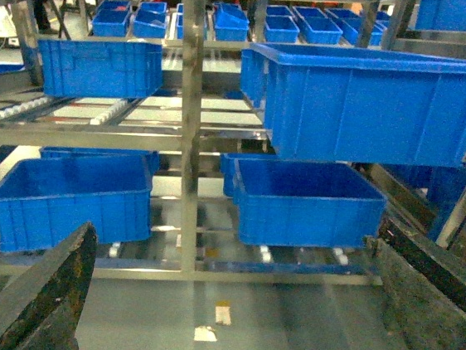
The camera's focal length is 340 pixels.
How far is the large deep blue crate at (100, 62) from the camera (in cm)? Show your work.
Actual size: about 15.3 cm
Endpoints: (100, 96), (101, 41)
Size in pixels = sqrt((101 - 100)^2 + (96 - 41)^2) = 55 px
Depth = focal length * actual size / size in pixels = 340 * 15.3 / 55 = 94.6 cm
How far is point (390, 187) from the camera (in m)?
1.32
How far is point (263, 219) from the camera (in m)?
1.00
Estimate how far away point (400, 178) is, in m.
1.32
